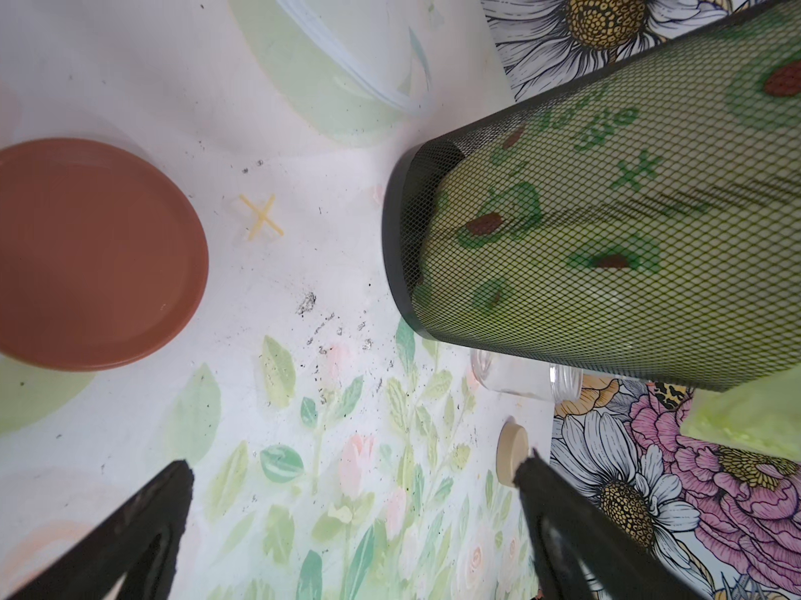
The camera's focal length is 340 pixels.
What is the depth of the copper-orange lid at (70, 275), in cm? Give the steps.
True size ≈ 7.6 cm
Edge pixels: (70, 138), (70, 371)
Apparent size = 371 - 138 = 233 px
Distance = focal length × true size / apparent size = 340 × 7.6 / 233 = 11.1 cm
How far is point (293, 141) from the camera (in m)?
0.21
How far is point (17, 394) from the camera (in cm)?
12.0
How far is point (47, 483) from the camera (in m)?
0.13
